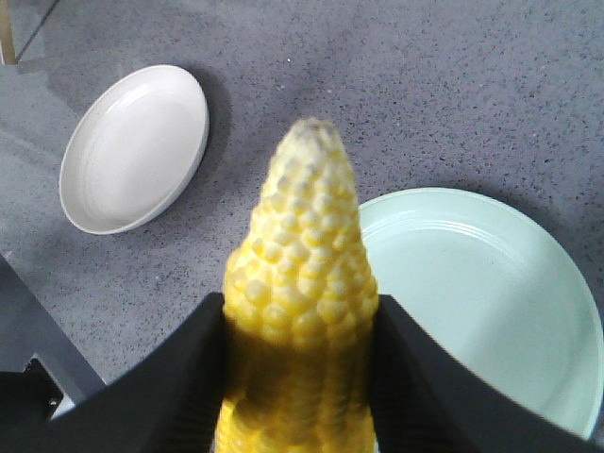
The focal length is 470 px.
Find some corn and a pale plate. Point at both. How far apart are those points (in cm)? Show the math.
Corn: pixel (300, 290), depth: about 9.8 cm
Pale plate: pixel (137, 145), depth: about 52.4 cm
Offset across the image: about 20.4 cm
Depth offset = 52.4 - 9.8 = 42.6 cm
Straight-line distance = sqrt(offset across the image^2 + depth offset^2) = sqrt(20.4^2 + 42.6^2) = 47.2 cm
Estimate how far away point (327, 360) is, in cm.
10.0
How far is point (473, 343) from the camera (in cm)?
29.6
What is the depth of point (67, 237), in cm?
52.9
